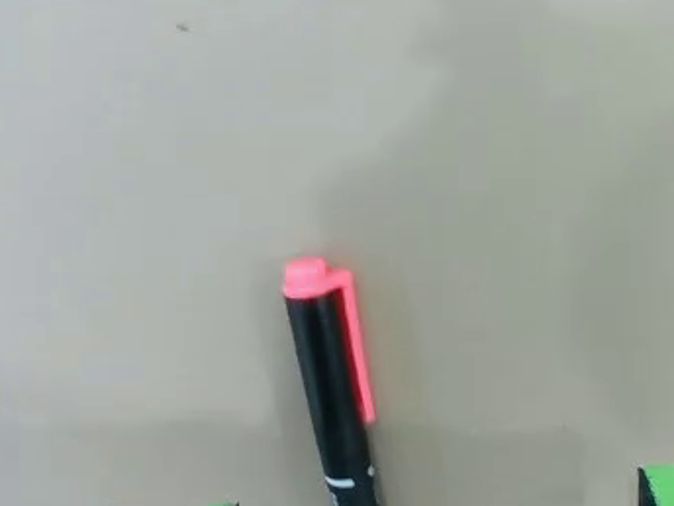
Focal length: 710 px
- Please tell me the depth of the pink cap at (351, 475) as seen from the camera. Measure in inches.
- 5.9in
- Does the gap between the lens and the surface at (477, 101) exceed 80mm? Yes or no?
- Yes
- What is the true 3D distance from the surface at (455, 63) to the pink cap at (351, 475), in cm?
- 8.9cm
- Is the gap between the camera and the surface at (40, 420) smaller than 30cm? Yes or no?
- Yes
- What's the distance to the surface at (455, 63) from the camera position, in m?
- 0.133m
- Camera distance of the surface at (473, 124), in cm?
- 13.6cm
